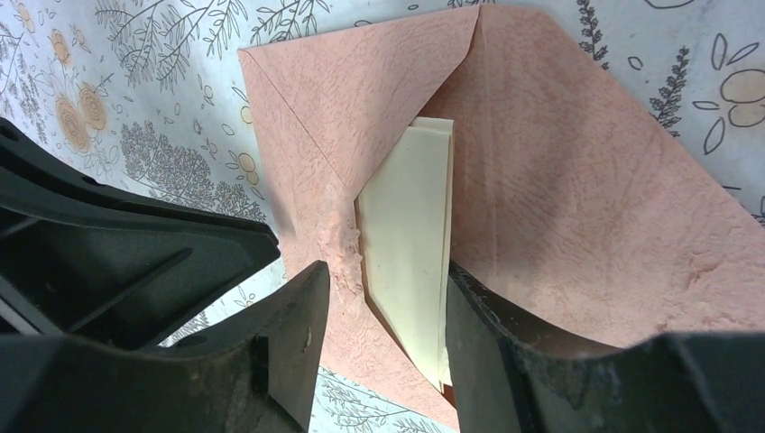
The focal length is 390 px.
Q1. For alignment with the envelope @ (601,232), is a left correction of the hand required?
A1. no

